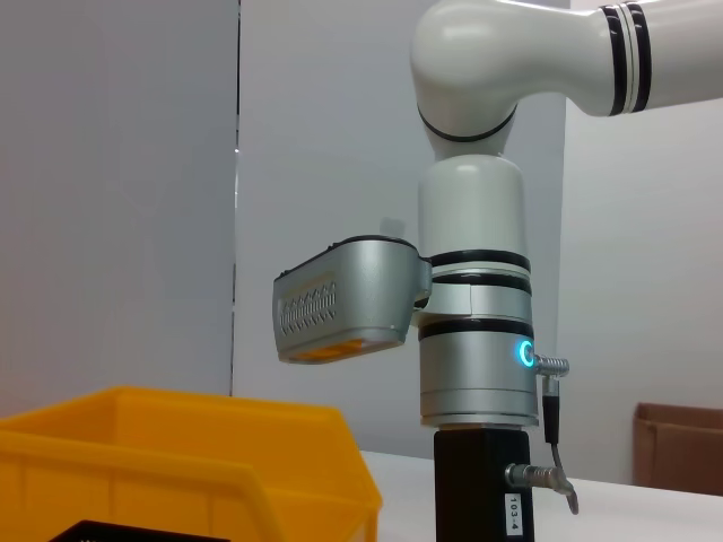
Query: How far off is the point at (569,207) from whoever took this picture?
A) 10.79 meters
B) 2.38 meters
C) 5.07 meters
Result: B) 2.38 meters
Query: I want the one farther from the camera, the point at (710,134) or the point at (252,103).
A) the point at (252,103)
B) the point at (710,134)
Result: B) the point at (710,134)
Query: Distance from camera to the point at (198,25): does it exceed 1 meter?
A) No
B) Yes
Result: A) No
